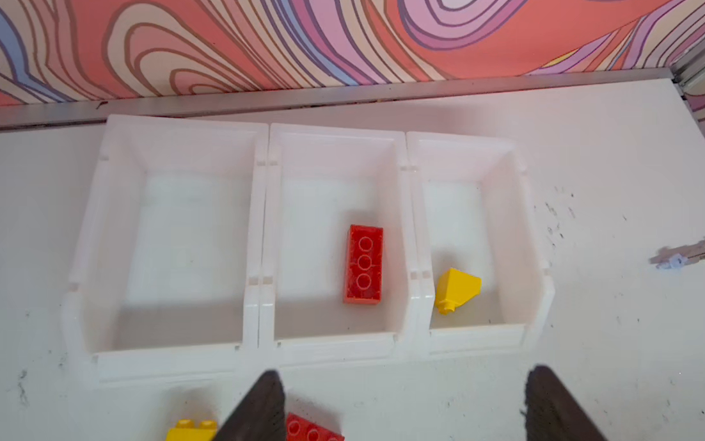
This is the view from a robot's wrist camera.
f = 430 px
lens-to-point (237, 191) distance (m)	0.426
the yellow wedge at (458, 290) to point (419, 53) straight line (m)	0.260
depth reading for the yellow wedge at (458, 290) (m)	0.395
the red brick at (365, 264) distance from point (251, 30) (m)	0.237
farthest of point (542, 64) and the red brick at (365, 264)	point (542, 64)
